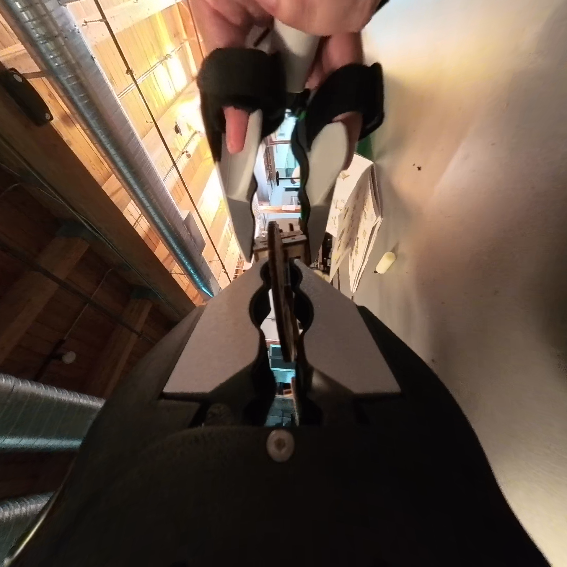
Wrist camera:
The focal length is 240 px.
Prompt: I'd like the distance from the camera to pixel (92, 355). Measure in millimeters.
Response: 2964mm

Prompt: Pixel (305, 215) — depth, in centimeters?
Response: 16.1cm

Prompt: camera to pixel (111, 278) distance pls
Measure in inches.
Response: 126.1in

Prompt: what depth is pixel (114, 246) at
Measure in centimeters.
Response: 279.4cm

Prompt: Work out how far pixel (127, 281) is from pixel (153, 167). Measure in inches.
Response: 67.1in

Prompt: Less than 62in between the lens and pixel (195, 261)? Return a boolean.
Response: false

